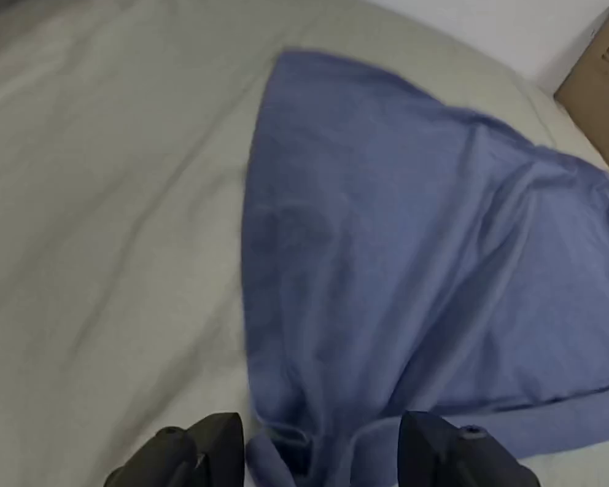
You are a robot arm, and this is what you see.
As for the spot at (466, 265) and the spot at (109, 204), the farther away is the spot at (466, 265).
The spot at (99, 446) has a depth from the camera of 4.6 in.
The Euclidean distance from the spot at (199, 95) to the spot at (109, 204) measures 5.7 in.
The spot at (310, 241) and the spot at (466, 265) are 4.6 in apart.
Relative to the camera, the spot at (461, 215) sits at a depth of 10.6 in.
